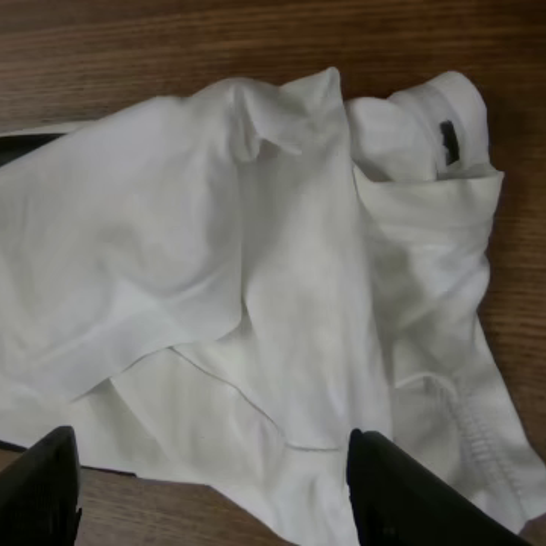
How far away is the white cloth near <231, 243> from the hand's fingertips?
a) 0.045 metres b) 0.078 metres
b
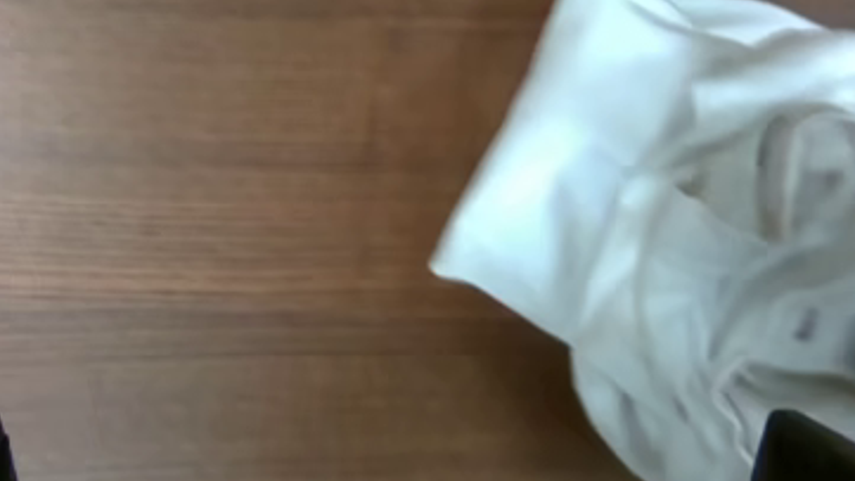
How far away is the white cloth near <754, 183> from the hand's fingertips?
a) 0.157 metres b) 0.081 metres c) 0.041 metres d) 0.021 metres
a
